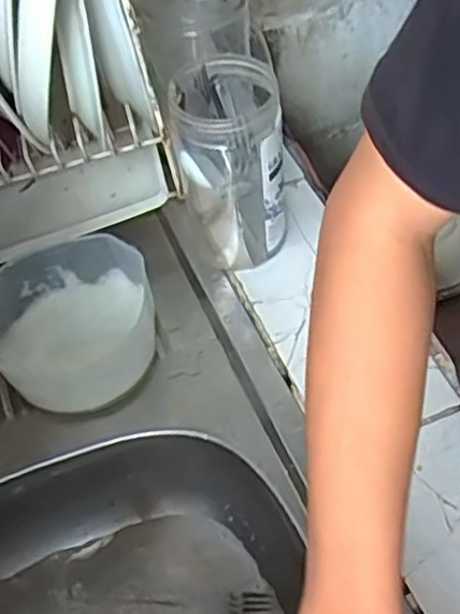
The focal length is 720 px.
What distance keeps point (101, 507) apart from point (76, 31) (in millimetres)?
413

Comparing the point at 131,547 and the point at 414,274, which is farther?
the point at 131,547

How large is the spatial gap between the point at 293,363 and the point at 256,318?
0.213 ft

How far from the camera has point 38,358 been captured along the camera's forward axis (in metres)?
0.623

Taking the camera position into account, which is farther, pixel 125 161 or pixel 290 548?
pixel 125 161

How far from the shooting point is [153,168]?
73.4cm

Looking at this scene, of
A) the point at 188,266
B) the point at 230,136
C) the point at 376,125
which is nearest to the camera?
the point at 376,125

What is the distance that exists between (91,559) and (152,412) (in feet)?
0.523

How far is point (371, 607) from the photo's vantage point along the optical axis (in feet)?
1.074

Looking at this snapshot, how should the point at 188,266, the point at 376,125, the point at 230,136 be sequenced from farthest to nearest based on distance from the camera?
the point at 188,266
the point at 230,136
the point at 376,125

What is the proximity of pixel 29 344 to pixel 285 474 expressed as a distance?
252 millimetres

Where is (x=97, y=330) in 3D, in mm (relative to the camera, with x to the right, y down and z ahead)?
(-119, 22, 650)

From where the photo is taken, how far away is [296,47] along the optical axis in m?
1.002

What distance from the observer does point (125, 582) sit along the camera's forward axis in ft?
2.086

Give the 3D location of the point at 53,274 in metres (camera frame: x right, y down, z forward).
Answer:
(-0.163, -0.029, 0.675)

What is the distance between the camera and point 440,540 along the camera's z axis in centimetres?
51.5

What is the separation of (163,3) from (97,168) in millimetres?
270

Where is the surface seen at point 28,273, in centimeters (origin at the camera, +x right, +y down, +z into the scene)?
(-18.2, -2.9, 66.4)

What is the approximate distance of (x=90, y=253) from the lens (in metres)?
0.673

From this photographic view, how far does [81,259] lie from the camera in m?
0.675

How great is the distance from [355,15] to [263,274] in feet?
1.642

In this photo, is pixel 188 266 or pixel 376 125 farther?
pixel 188 266

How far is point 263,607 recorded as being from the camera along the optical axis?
59.9cm
